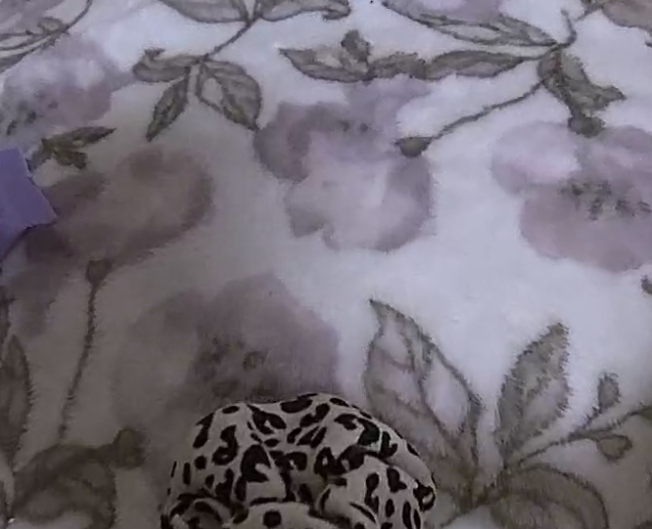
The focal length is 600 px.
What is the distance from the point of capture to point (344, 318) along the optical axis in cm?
15.7

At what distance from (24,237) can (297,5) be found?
0.13 m

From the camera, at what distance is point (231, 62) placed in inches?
8.31

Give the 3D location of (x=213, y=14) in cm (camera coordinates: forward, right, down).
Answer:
(21.6, -4.2, -9.8)

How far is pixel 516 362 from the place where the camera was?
0.479 ft

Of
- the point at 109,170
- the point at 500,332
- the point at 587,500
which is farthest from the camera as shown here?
the point at 109,170

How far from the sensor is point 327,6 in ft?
0.72

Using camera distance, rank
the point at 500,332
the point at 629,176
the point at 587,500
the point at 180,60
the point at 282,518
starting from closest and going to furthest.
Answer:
the point at 282,518 → the point at 587,500 → the point at 500,332 → the point at 629,176 → the point at 180,60

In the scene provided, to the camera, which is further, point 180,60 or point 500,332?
point 180,60

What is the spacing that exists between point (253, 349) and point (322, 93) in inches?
3.63

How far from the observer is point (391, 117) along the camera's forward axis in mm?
189

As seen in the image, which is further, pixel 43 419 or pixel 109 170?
pixel 109 170

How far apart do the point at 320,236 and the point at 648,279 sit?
94 millimetres

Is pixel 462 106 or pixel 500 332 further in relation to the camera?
pixel 462 106

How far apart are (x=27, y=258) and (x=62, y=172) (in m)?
0.04

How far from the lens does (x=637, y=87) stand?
0.617ft

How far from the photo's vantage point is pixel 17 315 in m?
0.17

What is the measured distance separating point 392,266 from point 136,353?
7.4cm

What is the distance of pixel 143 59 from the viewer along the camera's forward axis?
0.22 m

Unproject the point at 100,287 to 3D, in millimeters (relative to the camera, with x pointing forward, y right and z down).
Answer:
(171, -67, 5)

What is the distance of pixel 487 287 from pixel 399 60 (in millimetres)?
91

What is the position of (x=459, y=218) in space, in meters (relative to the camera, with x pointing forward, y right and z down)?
(0.168, 0.038, -0.014)

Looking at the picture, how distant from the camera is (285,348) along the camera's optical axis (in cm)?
15.4
